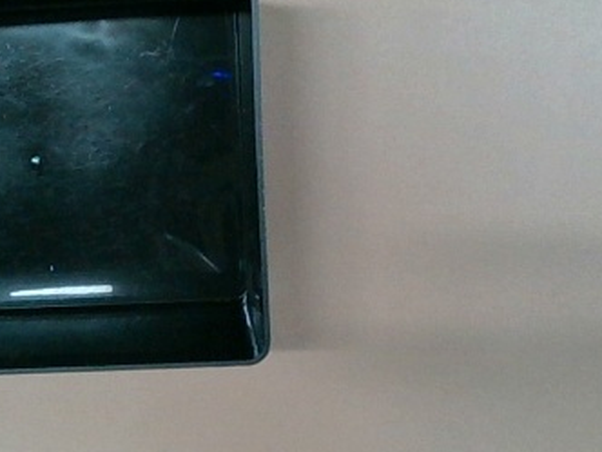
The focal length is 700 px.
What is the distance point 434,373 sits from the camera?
1.834 ft

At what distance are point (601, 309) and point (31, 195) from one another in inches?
17.15

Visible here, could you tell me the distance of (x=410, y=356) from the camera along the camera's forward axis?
1.819ft

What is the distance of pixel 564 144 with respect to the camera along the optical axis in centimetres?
53.0

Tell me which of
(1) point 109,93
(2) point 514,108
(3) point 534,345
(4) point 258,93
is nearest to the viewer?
(4) point 258,93

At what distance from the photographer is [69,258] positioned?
0.513 meters

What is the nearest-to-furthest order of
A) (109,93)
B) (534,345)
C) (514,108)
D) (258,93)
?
(258,93) < (109,93) < (514,108) < (534,345)

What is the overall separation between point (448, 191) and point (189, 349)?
0.222 metres

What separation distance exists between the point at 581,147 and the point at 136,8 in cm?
33.2

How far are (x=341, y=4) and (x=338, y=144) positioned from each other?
97 millimetres

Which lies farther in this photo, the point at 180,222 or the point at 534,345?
the point at 534,345

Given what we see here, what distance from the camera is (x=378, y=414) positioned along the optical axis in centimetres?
56.2

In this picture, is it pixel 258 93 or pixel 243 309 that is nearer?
pixel 258 93

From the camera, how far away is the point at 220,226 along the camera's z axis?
517 mm

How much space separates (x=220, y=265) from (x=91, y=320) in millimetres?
103

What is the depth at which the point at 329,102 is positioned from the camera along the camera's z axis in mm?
507

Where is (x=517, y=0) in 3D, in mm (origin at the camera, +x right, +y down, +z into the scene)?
(148, -155, 505)

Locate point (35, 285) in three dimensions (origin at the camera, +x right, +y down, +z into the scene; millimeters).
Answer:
(-202, 46, 515)

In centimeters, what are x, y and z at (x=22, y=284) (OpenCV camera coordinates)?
(-21.2, 4.4, 51.3)

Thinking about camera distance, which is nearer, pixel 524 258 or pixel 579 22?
pixel 579 22

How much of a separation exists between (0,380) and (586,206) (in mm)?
464

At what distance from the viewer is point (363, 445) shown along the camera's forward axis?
1.861 feet

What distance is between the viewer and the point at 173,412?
547 mm
